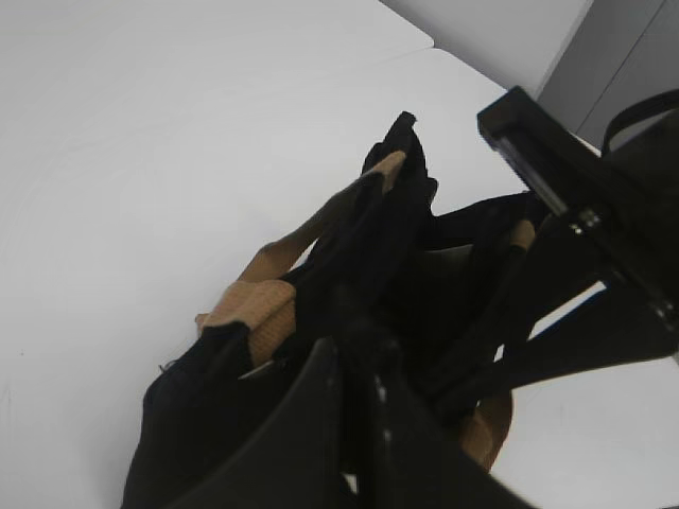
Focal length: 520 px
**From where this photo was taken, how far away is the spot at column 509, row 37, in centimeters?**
74.2 cm.

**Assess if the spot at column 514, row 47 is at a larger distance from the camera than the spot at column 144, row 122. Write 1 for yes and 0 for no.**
1

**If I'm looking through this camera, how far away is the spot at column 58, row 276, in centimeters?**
42.3 cm.

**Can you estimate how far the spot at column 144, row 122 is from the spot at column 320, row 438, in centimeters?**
56.2 cm.

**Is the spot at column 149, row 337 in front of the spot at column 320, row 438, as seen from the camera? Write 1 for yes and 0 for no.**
0

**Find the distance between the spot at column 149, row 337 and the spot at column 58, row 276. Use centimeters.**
9.5 cm.

